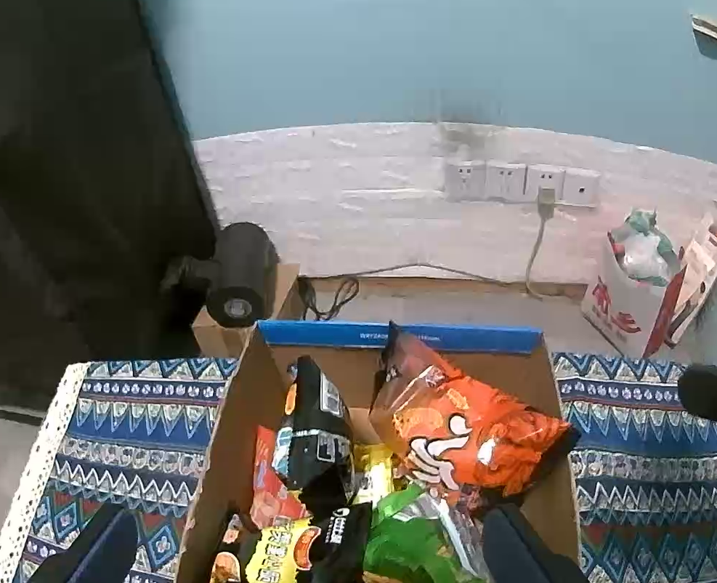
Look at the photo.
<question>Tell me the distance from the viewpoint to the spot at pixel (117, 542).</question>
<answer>approx. 78 millimeters</answer>
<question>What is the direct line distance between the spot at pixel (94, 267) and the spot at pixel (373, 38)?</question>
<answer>approx. 598 millimeters</answer>
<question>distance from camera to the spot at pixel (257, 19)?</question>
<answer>approx. 685 millimeters</answer>
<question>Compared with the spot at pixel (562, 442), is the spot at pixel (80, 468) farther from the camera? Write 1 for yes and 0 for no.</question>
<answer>1</answer>
